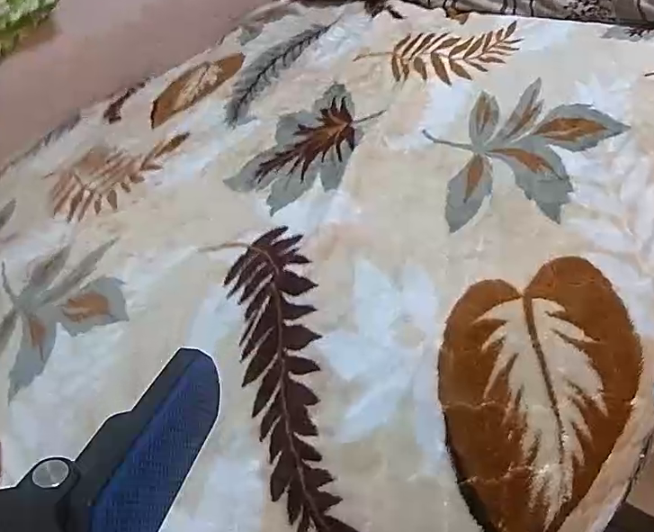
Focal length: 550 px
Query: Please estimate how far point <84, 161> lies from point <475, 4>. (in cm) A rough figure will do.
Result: 47
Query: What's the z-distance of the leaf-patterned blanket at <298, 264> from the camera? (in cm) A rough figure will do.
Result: 33
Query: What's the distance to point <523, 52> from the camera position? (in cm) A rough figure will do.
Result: 46
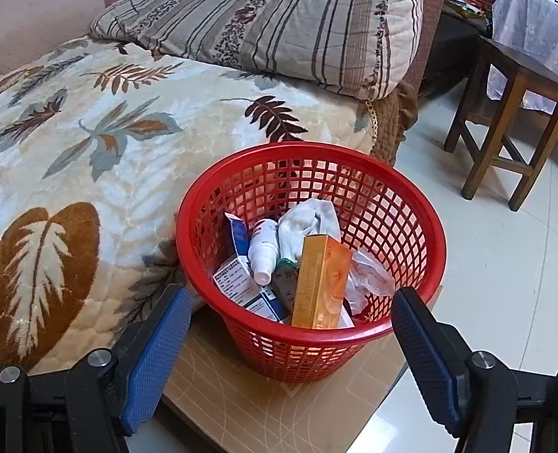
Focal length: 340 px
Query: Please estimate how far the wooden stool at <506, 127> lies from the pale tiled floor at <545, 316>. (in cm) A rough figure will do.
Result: 54
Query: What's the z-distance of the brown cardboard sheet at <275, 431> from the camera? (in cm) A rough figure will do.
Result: 29
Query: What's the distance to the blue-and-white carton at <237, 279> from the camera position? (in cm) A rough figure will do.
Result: 29
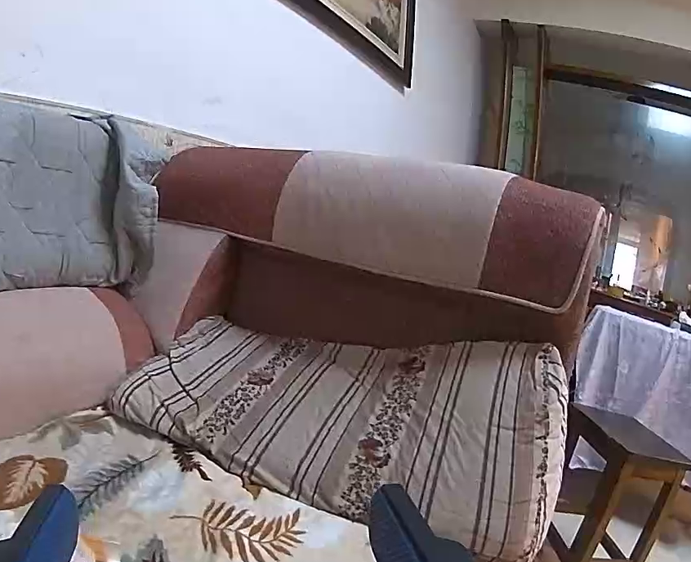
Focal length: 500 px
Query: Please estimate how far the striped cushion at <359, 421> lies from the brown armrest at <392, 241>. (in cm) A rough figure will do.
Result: 30
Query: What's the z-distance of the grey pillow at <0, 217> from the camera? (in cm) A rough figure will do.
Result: 71
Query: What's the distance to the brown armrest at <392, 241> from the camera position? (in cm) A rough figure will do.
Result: 84
